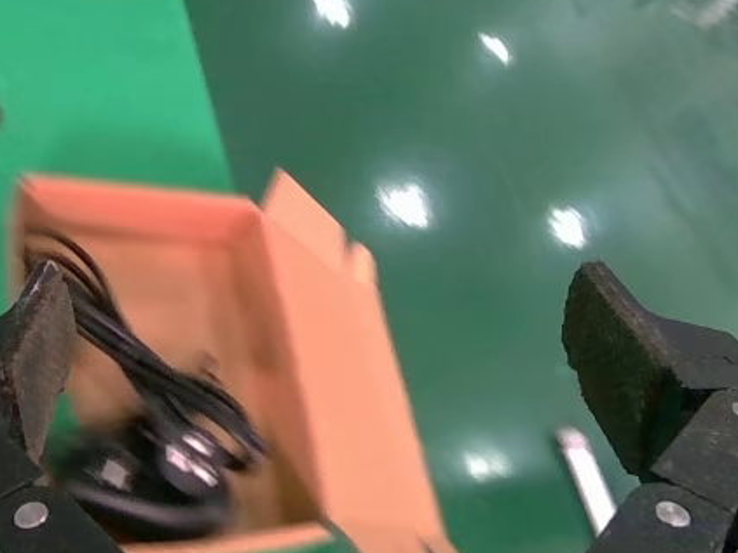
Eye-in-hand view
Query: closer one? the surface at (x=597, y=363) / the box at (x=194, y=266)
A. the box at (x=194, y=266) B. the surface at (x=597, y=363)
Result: B
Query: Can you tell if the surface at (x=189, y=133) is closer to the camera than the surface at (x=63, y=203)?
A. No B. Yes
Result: A
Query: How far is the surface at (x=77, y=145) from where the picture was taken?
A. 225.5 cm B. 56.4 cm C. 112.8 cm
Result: B
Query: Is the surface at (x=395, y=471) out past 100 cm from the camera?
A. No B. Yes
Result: A
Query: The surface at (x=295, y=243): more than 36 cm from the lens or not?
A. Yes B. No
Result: A
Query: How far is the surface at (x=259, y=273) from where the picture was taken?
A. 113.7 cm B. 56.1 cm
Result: B
